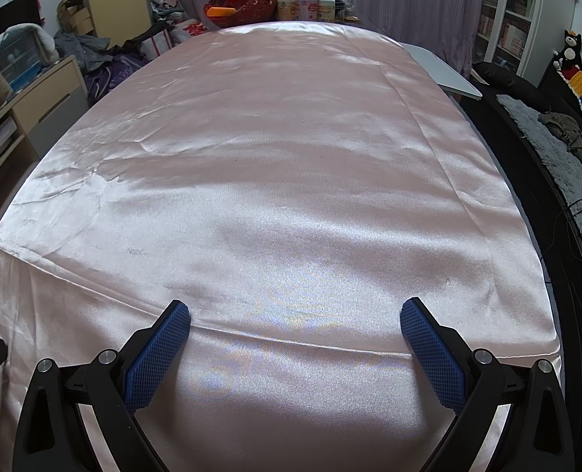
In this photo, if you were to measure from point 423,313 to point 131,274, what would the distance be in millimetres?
143

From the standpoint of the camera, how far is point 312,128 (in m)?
0.192

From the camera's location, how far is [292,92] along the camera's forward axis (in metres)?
0.232

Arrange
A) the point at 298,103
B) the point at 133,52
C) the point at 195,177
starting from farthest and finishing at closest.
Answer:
the point at 133,52
the point at 298,103
the point at 195,177

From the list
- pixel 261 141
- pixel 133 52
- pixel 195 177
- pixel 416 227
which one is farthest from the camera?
pixel 133 52

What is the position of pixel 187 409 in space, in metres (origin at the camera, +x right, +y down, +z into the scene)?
(-0.044, 0.073, 0.085)

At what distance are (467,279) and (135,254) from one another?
0.183m

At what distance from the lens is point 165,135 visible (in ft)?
0.649

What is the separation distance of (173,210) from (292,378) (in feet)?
0.378

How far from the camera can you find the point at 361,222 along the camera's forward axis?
0.136 metres

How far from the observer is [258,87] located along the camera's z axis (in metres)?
0.244

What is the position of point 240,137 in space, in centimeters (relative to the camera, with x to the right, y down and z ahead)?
(-3.9, -7.5, 18.7)

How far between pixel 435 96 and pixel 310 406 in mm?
331

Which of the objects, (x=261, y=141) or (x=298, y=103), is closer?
(x=261, y=141)

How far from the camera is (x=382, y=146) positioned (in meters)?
0.179

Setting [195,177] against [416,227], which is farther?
[195,177]

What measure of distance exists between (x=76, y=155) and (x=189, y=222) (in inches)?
7.97

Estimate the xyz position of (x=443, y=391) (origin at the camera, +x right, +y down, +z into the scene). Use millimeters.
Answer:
(51, 53, 64)

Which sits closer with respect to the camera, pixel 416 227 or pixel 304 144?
pixel 416 227

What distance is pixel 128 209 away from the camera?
0.149m

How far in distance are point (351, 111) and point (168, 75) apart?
28.8 centimetres

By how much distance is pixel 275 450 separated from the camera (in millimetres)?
76

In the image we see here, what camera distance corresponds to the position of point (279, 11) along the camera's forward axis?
0.511 m
